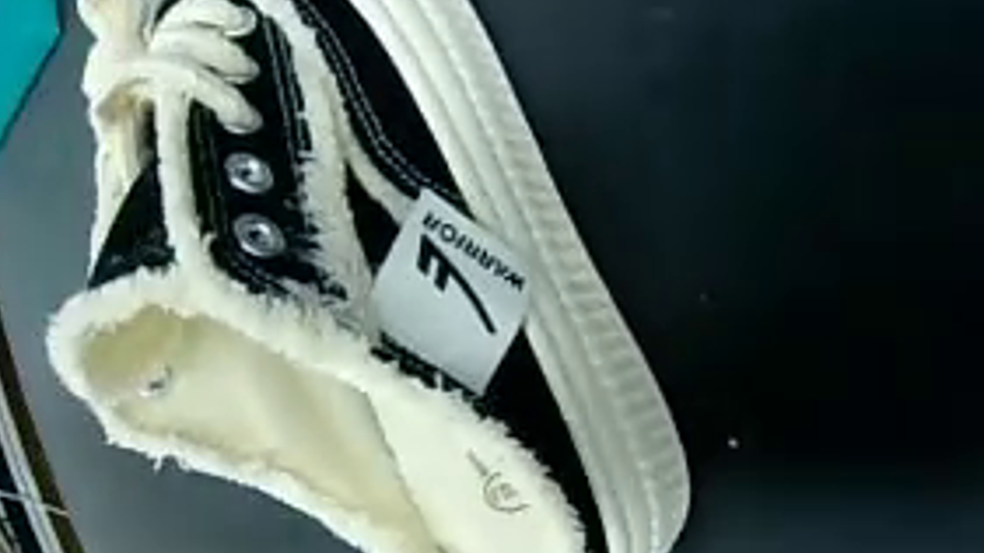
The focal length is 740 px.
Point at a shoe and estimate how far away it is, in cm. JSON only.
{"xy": [348, 313], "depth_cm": 14.6}
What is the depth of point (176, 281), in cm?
13.4
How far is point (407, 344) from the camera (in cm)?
15.6
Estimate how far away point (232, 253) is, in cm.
14.0
